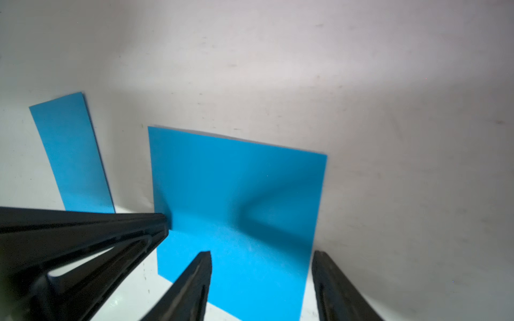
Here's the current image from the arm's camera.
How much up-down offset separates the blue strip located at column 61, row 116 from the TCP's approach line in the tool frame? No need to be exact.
Up: 5 cm.

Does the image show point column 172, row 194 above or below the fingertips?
Above.

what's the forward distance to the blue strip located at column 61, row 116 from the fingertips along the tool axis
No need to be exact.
10 cm.

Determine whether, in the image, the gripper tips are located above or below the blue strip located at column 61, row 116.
Below.

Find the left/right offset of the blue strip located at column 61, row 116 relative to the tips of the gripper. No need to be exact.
Left: 18 cm.

